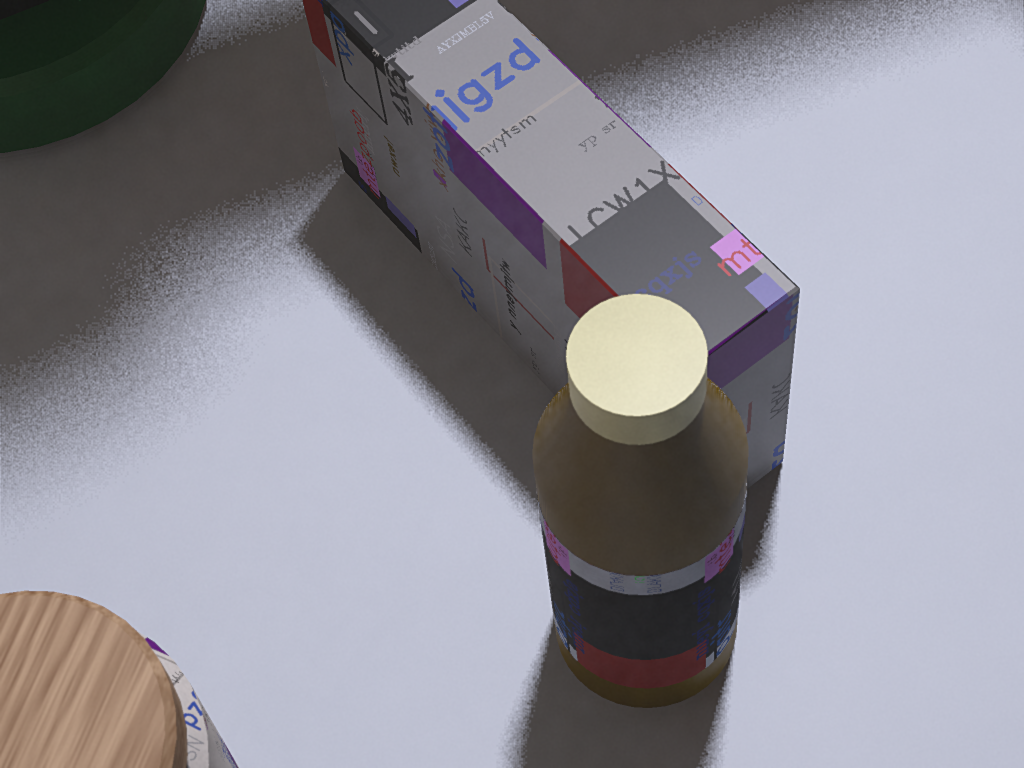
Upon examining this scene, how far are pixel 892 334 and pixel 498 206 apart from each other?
0.447ft

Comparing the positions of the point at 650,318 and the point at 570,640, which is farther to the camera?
the point at 570,640

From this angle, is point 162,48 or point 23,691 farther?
point 162,48

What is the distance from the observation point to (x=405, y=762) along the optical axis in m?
0.542

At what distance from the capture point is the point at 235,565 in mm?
575

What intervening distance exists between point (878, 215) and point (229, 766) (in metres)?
0.274

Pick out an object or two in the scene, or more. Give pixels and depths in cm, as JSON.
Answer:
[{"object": "bottle", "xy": [642, 505], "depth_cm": 44.8}]

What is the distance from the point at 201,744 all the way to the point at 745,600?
7.16 inches

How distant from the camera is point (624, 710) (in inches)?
21.47

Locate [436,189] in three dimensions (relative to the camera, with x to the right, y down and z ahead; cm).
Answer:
(-2.1, -5.5, 56.9)

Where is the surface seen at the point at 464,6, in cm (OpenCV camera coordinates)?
(-1.3, -10.2, 54.7)

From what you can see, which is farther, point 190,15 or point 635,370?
point 190,15

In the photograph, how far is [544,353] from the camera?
22.71 inches

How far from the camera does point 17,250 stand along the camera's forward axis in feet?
2.079

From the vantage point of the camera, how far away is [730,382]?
510 mm

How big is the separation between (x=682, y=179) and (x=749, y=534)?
111mm

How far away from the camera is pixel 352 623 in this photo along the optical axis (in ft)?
1.848

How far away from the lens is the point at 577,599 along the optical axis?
49.7 cm
